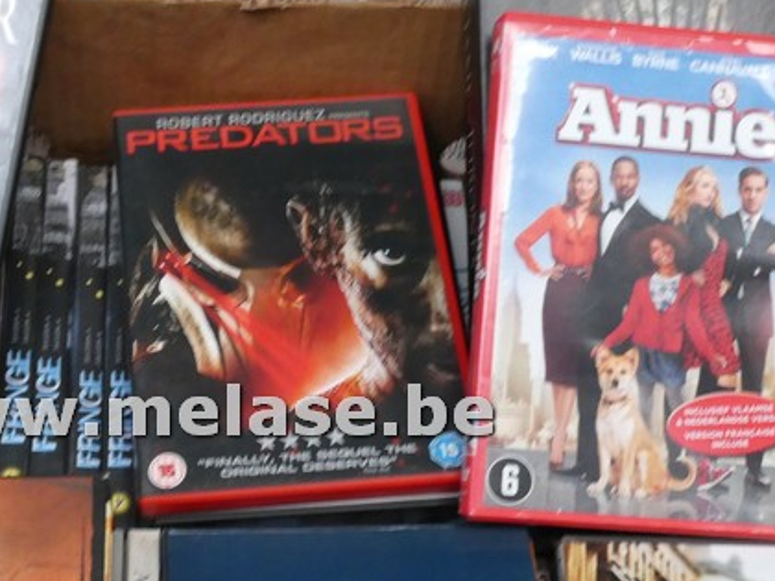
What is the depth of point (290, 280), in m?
0.582
